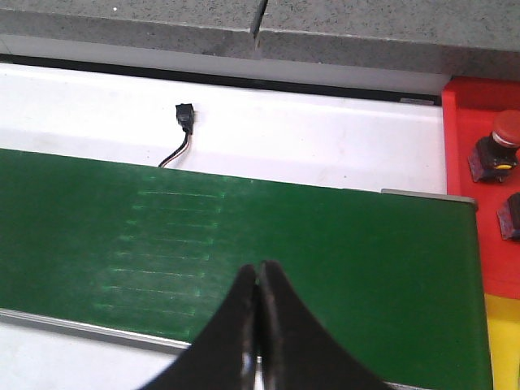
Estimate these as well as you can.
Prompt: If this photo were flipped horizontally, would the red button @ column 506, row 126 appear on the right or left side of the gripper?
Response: left

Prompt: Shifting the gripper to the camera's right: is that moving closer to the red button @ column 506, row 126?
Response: yes

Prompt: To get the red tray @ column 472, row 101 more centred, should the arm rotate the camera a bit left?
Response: no

